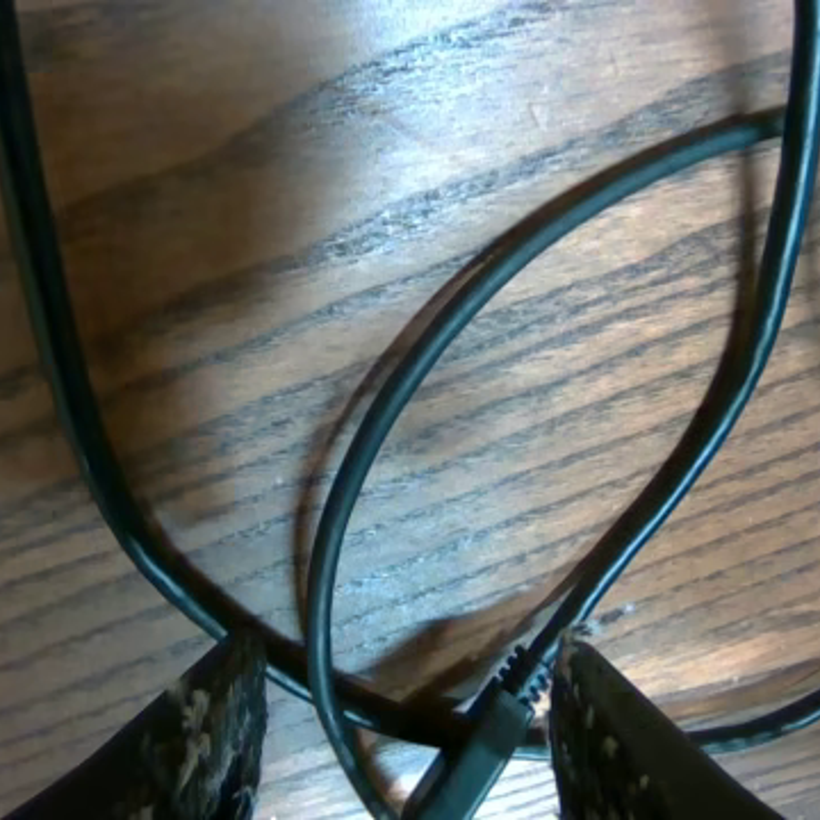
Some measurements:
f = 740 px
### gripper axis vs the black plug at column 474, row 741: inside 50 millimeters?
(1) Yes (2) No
(1)

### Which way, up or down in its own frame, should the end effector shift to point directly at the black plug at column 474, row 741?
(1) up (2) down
(2)

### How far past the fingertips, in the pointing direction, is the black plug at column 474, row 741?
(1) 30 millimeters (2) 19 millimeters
(2)

